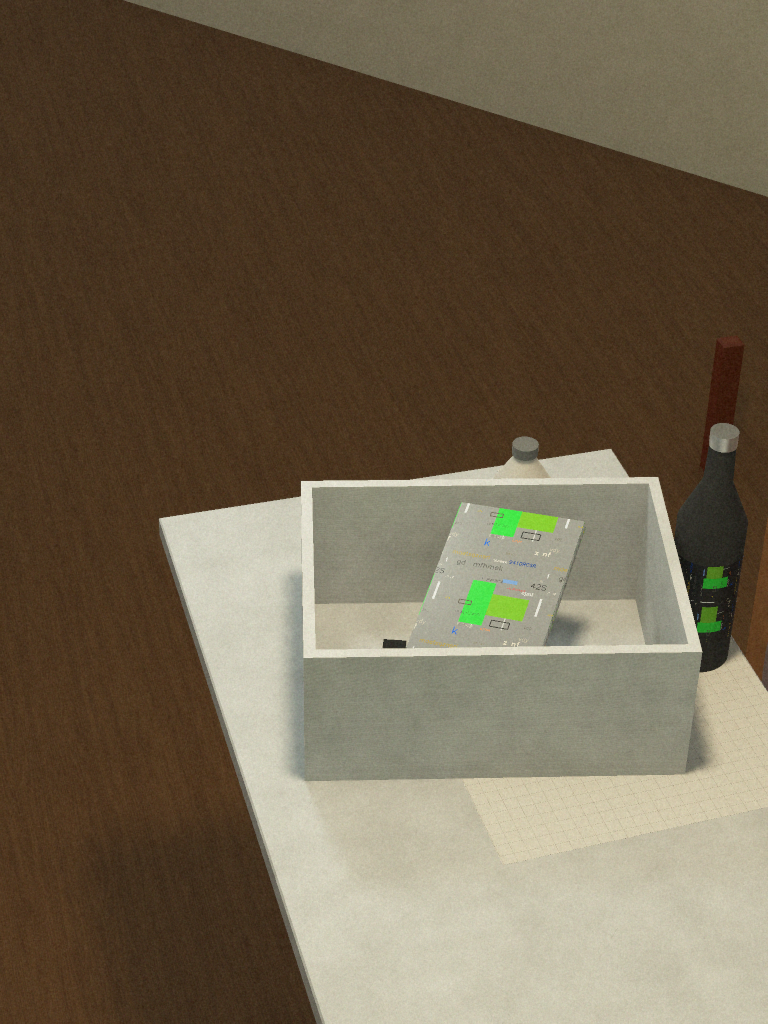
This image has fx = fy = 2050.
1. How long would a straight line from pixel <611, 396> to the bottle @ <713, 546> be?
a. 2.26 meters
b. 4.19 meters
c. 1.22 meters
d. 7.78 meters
a. 2.26 meters
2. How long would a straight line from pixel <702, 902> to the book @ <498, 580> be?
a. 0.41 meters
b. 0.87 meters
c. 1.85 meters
a. 0.41 meters
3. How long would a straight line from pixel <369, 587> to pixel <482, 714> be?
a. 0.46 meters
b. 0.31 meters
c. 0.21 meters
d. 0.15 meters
b. 0.31 meters
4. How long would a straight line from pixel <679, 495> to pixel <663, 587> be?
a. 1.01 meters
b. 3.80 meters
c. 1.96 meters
c. 1.96 meters
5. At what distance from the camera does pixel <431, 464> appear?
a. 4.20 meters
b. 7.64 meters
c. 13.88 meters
a. 4.20 meters
